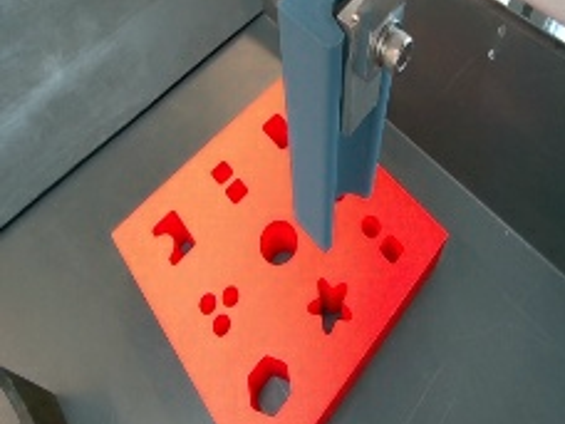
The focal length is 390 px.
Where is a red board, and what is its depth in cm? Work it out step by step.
Position in the image: (246, 298)
Edge pixels: (170, 179), (360, 369)
Size in pixels = sqrt((360 - 170)**2 + (369 - 179)**2) = 269 px
Actual size ~ 23.0 cm
Depth = focal length * actual size / size in pixels = 390 * 23.0 / 269 = 33.3 cm
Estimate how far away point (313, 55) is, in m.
0.12
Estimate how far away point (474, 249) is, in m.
0.40
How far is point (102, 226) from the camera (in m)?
0.43
